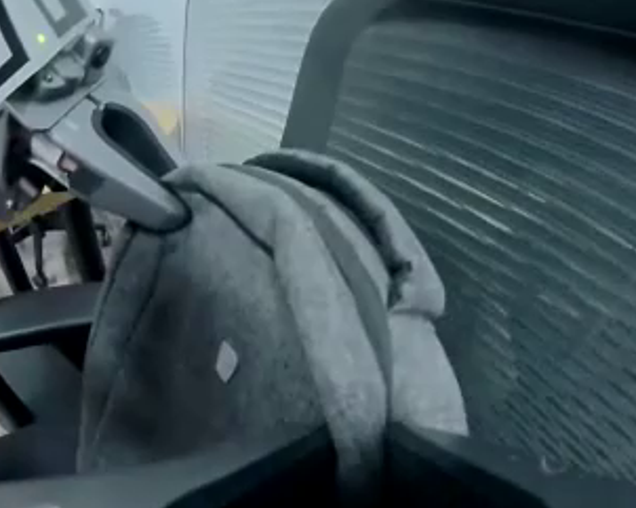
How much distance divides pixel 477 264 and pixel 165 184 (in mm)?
228

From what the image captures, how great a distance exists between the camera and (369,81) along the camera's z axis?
28.4cm

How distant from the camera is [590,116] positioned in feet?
0.486

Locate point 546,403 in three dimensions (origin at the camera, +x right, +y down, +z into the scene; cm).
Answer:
(17.5, 11.6, 19.3)

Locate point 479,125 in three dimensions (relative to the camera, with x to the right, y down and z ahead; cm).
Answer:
(11.8, -9.9, 21.2)

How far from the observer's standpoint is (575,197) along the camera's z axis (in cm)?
16.5

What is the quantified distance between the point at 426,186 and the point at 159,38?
927mm

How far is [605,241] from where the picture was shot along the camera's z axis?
0.153 meters

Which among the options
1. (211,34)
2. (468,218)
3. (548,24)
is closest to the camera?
(548,24)

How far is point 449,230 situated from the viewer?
0.243m

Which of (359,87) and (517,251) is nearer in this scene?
(517,251)

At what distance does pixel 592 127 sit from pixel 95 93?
1.041 ft

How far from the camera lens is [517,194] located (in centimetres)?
19.7

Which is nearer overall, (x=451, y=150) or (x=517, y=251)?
(x=517, y=251)

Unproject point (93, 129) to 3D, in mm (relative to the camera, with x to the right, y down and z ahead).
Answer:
(-132, -73, 166)

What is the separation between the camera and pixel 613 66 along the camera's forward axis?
0.419 ft

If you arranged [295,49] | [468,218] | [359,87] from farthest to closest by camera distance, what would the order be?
[295,49] → [359,87] → [468,218]

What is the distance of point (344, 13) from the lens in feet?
0.938

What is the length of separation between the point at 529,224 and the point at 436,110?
0.390 feet

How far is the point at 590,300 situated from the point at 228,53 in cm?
68.2

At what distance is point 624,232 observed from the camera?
0.143m

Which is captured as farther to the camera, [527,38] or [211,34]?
[211,34]
